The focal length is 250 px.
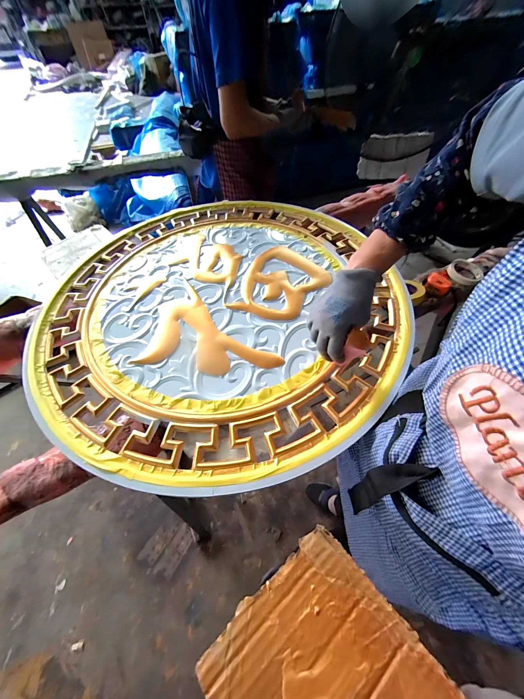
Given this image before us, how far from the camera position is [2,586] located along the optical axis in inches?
41.35

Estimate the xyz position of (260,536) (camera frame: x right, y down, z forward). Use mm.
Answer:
(-5, 740, 983)

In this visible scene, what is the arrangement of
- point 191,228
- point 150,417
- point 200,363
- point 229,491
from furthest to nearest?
1. point 191,228
2. point 200,363
3. point 150,417
4. point 229,491

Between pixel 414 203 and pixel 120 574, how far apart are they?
1514mm

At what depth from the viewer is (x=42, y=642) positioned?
919 millimetres

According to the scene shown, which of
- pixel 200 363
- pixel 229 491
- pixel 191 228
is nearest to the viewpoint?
pixel 229 491

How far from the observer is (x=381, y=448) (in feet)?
1.145

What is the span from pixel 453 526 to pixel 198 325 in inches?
19.01

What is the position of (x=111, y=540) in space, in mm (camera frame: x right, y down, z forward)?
(-641, 812, 1057)

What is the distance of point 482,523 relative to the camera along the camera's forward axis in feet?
0.782

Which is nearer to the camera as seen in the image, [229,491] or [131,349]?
[229,491]

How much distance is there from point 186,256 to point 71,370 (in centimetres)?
38.8

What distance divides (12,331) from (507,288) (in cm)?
106.3

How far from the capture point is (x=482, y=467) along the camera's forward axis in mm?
189

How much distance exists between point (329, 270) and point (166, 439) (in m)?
0.517

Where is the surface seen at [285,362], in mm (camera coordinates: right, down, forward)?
(45, 24, 464)

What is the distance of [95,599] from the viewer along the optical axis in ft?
3.182

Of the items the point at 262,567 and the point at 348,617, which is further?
the point at 262,567

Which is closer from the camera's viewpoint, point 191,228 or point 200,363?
point 200,363

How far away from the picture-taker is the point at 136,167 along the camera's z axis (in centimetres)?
157.5

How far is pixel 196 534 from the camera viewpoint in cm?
99.1

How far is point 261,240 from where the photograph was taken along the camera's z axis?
2.291 ft

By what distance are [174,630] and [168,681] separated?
0.121 meters
